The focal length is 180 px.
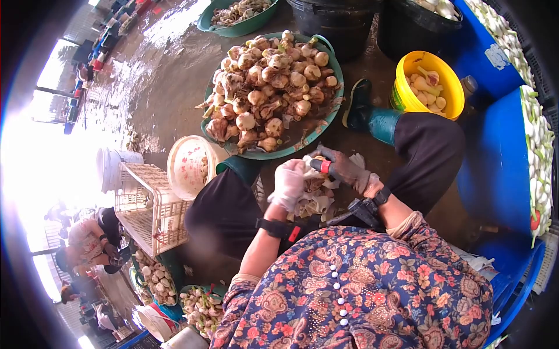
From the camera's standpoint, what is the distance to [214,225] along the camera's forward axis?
1.344 ft

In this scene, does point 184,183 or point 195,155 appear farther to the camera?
point 195,155

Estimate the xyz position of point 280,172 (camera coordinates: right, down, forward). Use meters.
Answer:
(-0.027, -0.016, 0.403)

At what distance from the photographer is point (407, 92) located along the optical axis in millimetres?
421

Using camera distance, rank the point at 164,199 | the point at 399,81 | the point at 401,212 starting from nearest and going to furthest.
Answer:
the point at 401,212 < the point at 399,81 < the point at 164,199

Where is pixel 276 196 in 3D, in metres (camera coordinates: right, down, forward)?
(-0.033, 0.036, 0.382)

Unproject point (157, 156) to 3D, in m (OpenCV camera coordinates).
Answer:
(-0.900, -0.154, 0.944)

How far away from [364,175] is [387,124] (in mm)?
250

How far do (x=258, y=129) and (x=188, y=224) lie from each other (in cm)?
38.3

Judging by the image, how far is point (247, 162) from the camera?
2.036ft

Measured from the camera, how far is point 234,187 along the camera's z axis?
0.499m

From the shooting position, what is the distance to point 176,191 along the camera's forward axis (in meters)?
0.610

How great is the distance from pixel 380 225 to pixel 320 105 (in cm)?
42.1

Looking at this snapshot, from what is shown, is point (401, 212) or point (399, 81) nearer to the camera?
point (401, 212)

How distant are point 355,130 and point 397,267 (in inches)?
24.32

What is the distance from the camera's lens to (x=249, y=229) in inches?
16.66

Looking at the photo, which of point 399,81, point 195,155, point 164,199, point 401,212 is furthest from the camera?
point 195,155

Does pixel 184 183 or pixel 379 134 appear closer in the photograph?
pixel 379 134

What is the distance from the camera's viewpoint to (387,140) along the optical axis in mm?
493

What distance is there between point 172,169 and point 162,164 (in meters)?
0.467

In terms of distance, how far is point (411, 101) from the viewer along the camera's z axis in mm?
423

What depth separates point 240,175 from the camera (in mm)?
541

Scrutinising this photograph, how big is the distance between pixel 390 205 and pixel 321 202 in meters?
0.371
